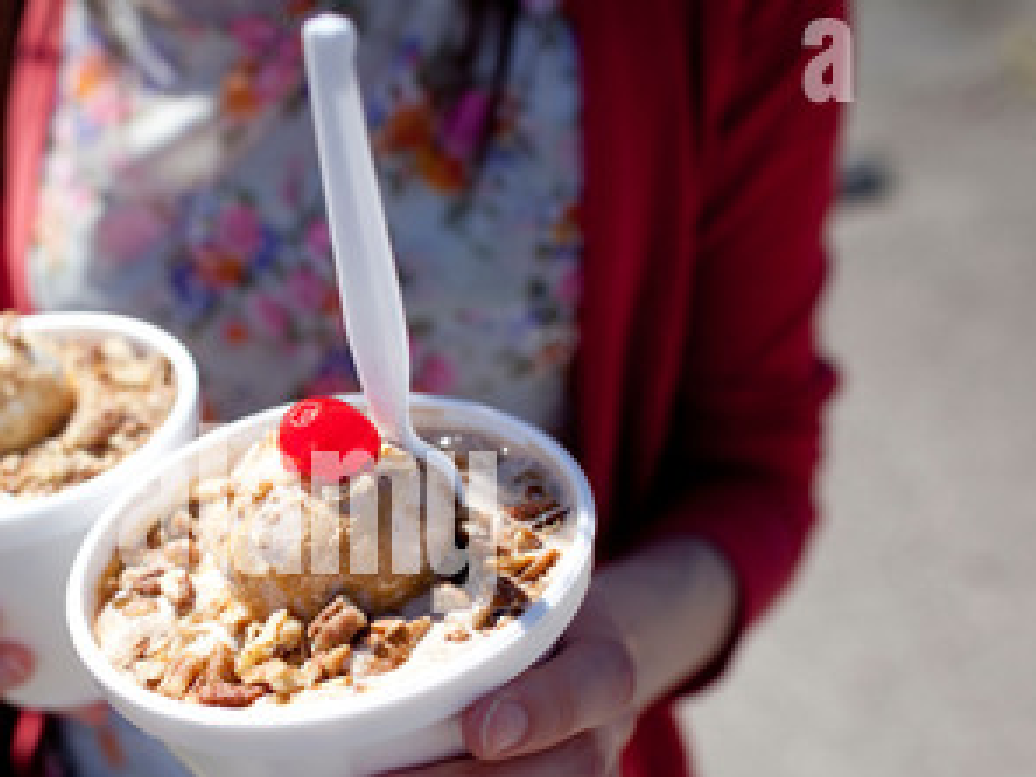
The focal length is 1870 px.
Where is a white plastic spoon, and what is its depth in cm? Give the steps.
Position in the image: (362, 239)
Endpoints: (316, 15), (456, 491)
Size in the image = √((456 - 316)² + (491 - 15)²) = 496 px
Real size ≈ 10.3 cm
Depth = focal length · real size / size in the image = 1870 · 10.3 / 496 = 38.8 cm
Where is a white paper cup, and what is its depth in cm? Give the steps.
Position in the image: (327, 733)
Endpoints: (152, 733), (593, 537)
Size in the image = √((593 - 152)² + (733 - 537)²) = 483 px
Real size ≈ 10.7 cm
Depth = focal length · real size / size in the image = 1870 · 10.7 / 483 = 41.4 cm
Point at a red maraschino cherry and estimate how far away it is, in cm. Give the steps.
Position in the image: (327, 439)
Endpoints: (281, 428), (376, 449)
Size in the image = √((376 - 281)² + (449 - 428)²) = 97 px
Real size ≈ 2.1 cm
Depth = focal length · real size / size in the image = 1870 · 2.1 / 97 = 40.5 cm
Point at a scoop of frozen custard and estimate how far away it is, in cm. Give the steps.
Position in the image: (337, 533)
Endpoints: (225, 533), (456, 530)
Size in the image = √((456 - 225)² + (533 - 530)²) = 231 px
Real size ≈ 5.2 cm
Depth = focal length · real size / size in the image = 1870 · 5.2 / 231 = 42.1 cm
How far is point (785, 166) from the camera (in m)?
0.502
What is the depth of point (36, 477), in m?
0.488
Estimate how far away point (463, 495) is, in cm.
43.5
